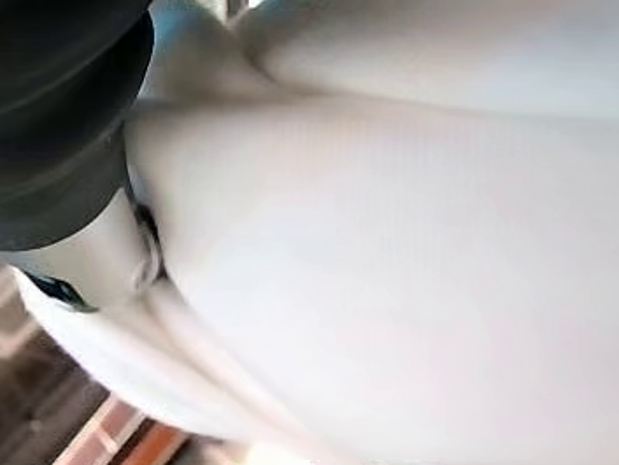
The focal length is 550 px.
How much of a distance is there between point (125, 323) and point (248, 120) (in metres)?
0.041

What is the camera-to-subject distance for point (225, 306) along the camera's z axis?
0.293 feet

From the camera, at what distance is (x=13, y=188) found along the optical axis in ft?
0.208

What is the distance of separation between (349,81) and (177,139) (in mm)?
26

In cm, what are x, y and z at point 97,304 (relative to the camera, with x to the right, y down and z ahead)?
(-3.4, 1.2, 8.5)

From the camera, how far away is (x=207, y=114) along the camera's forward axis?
79 mm

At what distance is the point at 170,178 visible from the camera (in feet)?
0.274

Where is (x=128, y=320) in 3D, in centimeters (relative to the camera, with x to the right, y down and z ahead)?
(-3.0, 1.5, 9.0)

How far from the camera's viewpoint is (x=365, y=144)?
0.075 m

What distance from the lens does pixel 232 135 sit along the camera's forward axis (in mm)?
78

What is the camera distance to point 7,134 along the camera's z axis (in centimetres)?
6.0

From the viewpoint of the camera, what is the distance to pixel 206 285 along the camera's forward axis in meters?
0.089

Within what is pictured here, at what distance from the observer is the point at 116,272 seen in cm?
8.3

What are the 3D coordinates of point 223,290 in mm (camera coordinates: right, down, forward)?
(-14, 9, 88)

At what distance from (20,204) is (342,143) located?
1.67 inches
